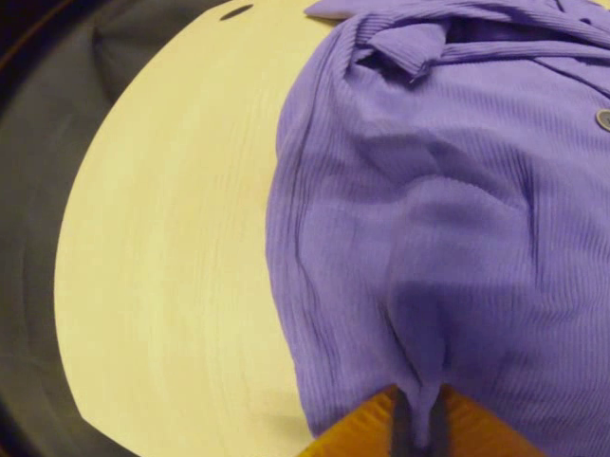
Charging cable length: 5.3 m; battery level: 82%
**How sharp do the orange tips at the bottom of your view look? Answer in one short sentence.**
The orange tips look blurry and out of focus.

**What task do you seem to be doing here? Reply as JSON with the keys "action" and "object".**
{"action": "handling or grasping cloth", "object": "purple ribbed garment"}

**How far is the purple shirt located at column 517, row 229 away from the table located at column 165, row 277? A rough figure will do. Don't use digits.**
twenty-two centimetres

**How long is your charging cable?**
5.3 m

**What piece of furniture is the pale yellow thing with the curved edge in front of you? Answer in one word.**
Table

